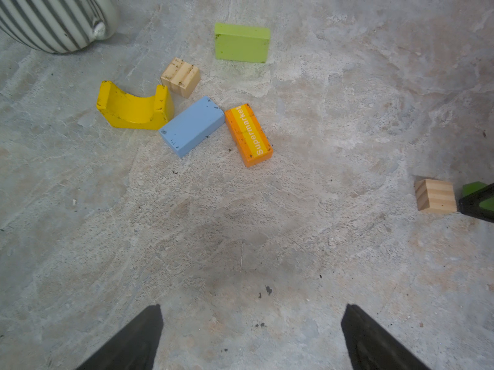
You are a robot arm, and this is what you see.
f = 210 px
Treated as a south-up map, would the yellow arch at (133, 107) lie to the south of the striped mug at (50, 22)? no
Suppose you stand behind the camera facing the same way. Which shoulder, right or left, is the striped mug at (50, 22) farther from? right
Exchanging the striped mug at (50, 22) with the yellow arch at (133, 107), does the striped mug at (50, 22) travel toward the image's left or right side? right
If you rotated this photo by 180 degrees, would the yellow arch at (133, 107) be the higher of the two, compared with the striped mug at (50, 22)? yes
